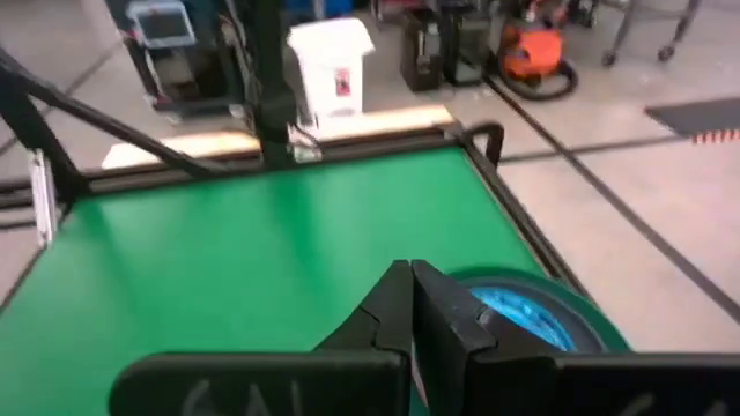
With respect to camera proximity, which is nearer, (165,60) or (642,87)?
(165,60)

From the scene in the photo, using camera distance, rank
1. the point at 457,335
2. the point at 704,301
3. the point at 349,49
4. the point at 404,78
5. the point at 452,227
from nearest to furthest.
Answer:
the point at 457,335
the point at 452,227
the point at 704,301
the point at 349,49
the point at 404,78

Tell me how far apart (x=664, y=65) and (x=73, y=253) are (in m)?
4.33

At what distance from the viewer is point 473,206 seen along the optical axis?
624 millimetres

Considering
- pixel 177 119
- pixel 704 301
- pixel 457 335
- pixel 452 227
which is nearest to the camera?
pixel 457 335

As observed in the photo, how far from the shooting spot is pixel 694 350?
52.17 inches

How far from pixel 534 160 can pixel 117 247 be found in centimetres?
223.0

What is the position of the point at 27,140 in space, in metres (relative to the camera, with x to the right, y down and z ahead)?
(-0.543, -0.109, 0.583)

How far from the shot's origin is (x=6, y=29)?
3.68 meters

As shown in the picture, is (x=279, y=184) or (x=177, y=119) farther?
(x=177, y=119)

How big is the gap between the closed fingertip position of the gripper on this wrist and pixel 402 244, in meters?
0.46

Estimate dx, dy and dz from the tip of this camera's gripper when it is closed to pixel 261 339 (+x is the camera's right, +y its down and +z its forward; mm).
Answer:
(-143, 137, 339)

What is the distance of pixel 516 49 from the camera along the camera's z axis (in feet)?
9.64

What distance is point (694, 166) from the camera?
6.998 ft

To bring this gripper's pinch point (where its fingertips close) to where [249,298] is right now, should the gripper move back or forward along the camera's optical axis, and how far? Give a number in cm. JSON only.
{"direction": "forward", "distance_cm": 38.4}

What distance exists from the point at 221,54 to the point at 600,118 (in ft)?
8.77

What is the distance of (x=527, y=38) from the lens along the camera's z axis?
2.85 m

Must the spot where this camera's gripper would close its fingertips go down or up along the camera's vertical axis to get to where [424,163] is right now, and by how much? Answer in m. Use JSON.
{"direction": "up", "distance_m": 0.108}

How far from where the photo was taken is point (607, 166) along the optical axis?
7.112 ft

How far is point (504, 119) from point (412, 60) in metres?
0.85

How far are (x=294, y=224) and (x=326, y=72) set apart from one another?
1688mm

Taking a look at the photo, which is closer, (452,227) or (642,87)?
(452,227)

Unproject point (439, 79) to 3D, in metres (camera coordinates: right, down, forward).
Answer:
(0.538, -1.041, 2.970)

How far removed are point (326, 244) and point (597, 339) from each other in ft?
1.19

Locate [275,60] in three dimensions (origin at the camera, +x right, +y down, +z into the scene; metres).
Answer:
(-0.154, -0.237, 0.592)

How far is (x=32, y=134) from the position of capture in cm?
58.1

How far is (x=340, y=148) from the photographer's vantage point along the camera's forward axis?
75.4 centimetres
